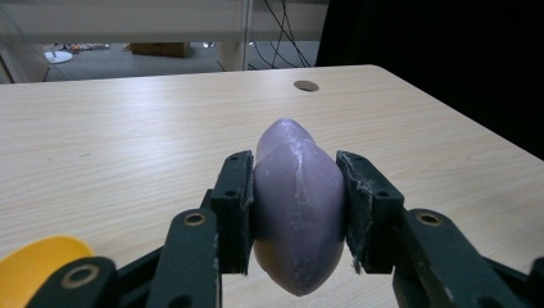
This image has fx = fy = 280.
Which of the two, the spot at (x=323, y=290) or the yellow dish located at (x=35, y=263), is further from the camera? Return JSON. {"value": "spot at (x=323, y=290)"}
Which of the two, the spot at (x=91, y=49) or the spot at (x=512, y=239), is further from the camera? Return JSON. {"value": "spot at (x=91, y=49)"}
Which of the two, the spot at (x=214, y=158) or the spot at (x=513, y=159), is further from the camera? Return JSON. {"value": "spot at (x=513, y=159)"}
